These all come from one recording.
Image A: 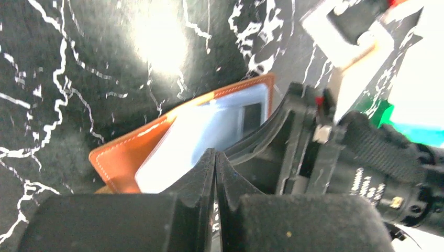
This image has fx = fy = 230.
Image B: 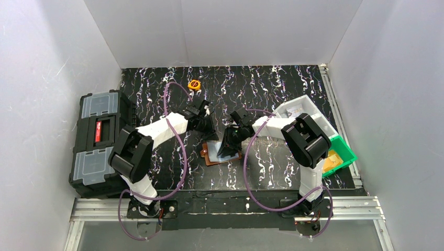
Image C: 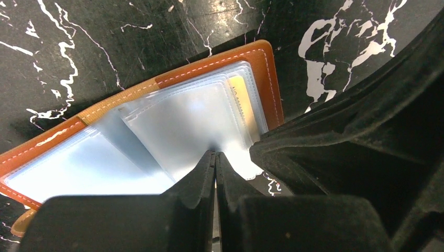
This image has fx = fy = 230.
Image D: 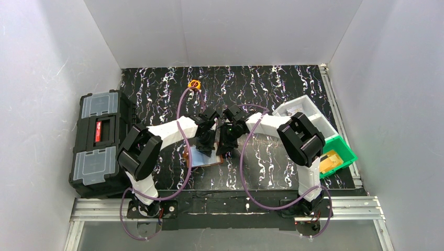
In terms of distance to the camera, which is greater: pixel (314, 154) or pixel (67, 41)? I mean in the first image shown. Probably pixel (314, 154).
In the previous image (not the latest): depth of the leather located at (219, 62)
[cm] I'd say 11.1 centimeters.
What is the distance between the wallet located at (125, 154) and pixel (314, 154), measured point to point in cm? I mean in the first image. That's roughly 13.2 centimeters.
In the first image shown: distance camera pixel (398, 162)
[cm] It's about 13.0 centimeters away.
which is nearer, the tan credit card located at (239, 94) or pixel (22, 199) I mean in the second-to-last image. Should be the tan credit card located at (239, 94).
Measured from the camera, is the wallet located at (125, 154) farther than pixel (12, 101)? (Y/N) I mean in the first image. Y
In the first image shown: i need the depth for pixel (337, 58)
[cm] About 12.3 centimeters from the camera.
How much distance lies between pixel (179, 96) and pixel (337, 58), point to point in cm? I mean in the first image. I get 10.7 centimeters.
